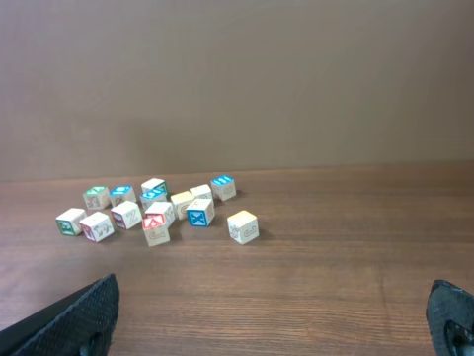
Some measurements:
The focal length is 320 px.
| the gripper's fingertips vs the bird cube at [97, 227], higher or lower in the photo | Lower |
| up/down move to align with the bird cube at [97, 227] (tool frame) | Down by 18.4 cm |
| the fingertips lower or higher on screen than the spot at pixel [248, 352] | Higher |
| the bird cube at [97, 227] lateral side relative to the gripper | Left |
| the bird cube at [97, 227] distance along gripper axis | 30.9 cm |
